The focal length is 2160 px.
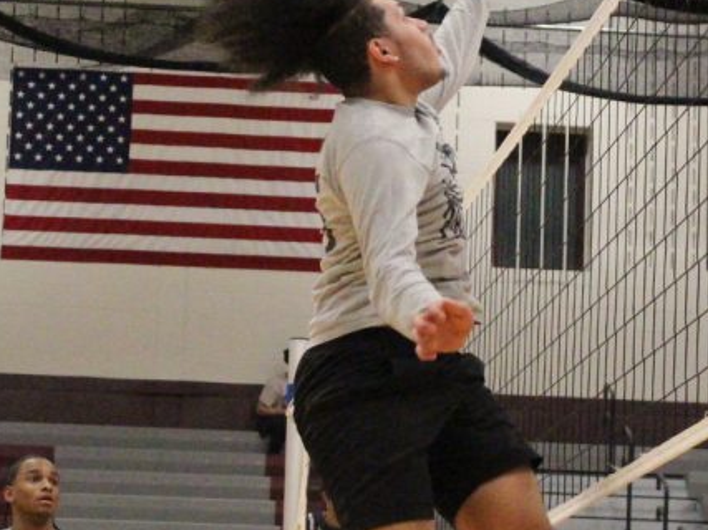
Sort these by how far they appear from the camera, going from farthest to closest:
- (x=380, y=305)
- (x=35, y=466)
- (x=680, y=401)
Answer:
(x=680, y=401) > (x=35, y=466) > (x=380, y=305)

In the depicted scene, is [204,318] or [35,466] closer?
[35,466]

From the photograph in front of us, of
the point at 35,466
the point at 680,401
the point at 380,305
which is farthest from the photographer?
the point at 680,401

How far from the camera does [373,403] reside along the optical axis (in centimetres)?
488

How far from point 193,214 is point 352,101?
15.0 meters

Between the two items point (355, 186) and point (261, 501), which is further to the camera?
point (261, 501)

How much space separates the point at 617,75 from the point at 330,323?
9810 mm

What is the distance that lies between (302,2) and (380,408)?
101 centimetres

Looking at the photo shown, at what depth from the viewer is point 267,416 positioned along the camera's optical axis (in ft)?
62.9

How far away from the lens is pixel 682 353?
57.6 feet

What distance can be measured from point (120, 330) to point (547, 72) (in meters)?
7.49

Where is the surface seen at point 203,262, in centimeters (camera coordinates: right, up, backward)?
(-140, 3, -2007)

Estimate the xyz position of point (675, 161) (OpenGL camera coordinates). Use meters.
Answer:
(2.64, 0.85, -17.71)

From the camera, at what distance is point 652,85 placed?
1259 centimetres

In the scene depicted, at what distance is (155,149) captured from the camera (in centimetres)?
1997

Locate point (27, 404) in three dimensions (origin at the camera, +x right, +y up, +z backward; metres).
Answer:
(-3.00, -1.28, -20.02)

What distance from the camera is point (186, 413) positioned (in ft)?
66.2

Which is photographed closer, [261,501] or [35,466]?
[35,466]

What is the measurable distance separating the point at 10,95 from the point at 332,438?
15593 mm

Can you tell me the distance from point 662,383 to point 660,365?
139cm

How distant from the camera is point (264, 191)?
65.7 feet

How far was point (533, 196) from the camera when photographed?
19.3 m

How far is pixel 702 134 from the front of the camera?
17984mm
